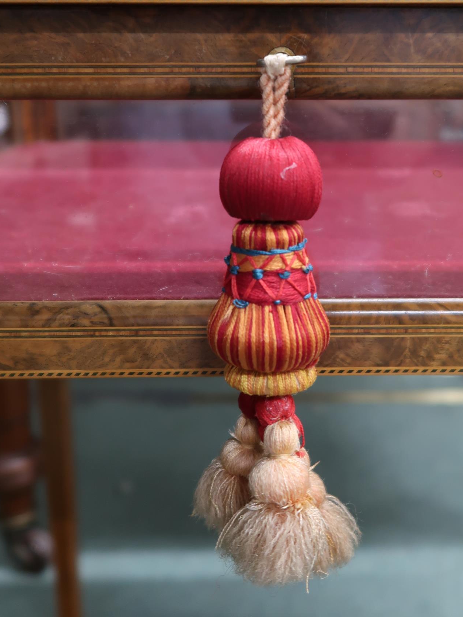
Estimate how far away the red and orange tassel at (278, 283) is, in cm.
32.8
